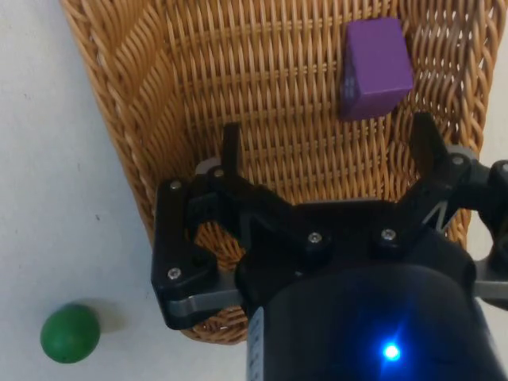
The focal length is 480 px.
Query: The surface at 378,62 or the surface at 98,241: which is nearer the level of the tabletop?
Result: surface at 98,241
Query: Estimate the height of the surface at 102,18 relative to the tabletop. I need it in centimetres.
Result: 6.1
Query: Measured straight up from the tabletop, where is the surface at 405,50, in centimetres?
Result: 2.6
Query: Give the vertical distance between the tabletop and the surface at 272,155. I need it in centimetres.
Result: 1.6
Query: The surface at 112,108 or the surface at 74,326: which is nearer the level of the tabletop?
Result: surface at 74,326
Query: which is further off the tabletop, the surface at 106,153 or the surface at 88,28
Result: surface at 88,28
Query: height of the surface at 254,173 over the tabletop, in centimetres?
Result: 1.8
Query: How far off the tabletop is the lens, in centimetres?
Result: 27.6
